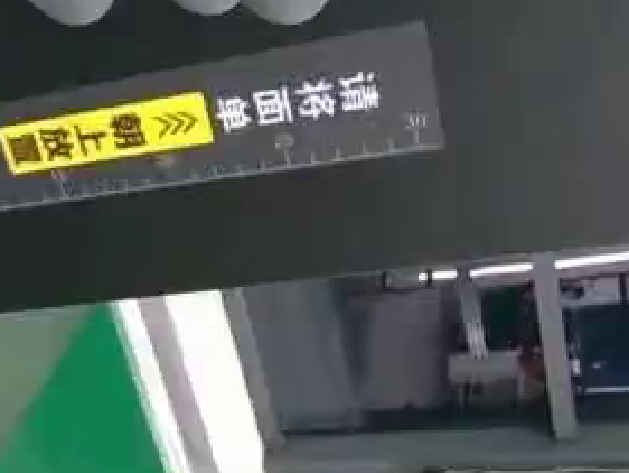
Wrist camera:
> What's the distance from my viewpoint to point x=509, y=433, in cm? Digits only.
303.2
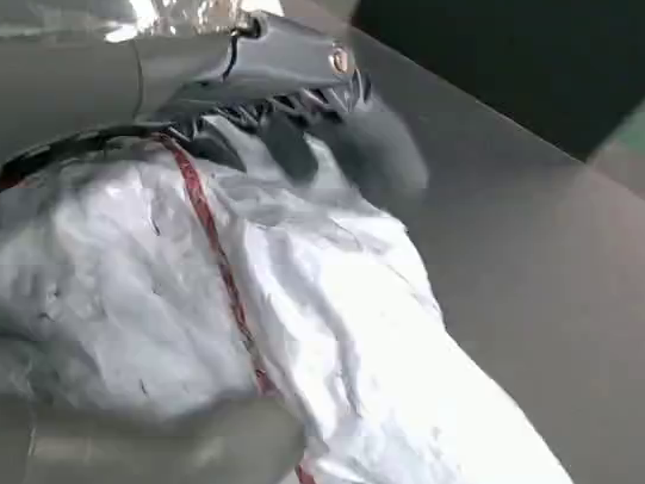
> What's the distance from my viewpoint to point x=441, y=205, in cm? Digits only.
20.4
